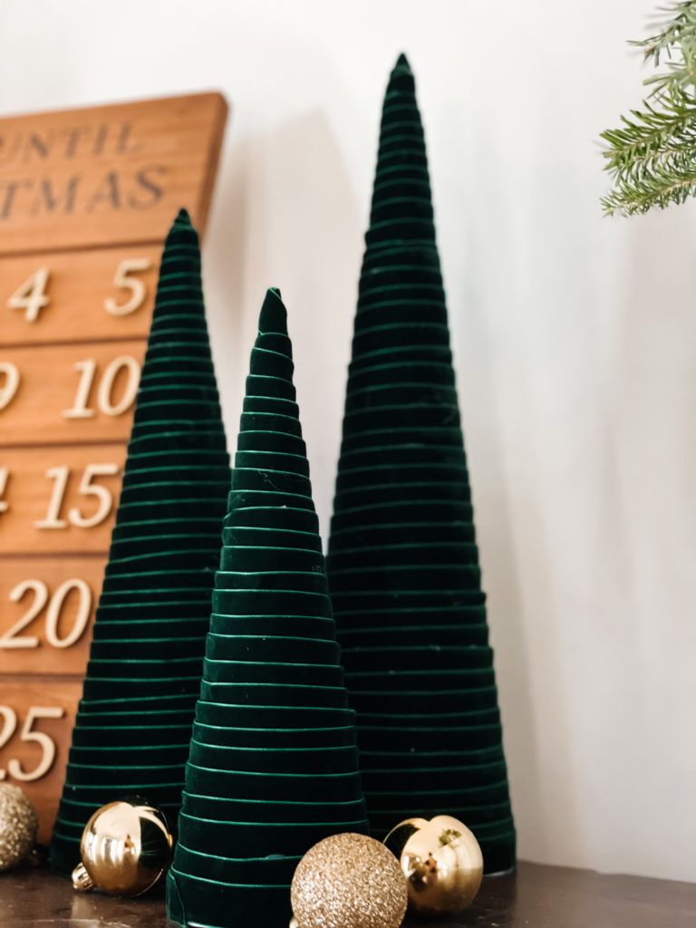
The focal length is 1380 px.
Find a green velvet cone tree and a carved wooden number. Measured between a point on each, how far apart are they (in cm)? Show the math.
Green velvet cone tree: at (410, 529), depth ≈ 72.8 cm
Carved wooden number: at (105, 387), depth ≈ 86.2 cm
Gap across the image ≈ 20.1 cm
Depth gap = 86.2 − 72.8 = 13.4 cm
Straight-line distance = √(gap across the image² + depth gap²) = √(20.1² + 13.4²) = 24.2 cm
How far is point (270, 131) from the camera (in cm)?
94.0
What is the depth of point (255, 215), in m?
0.932
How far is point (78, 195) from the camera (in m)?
0.920
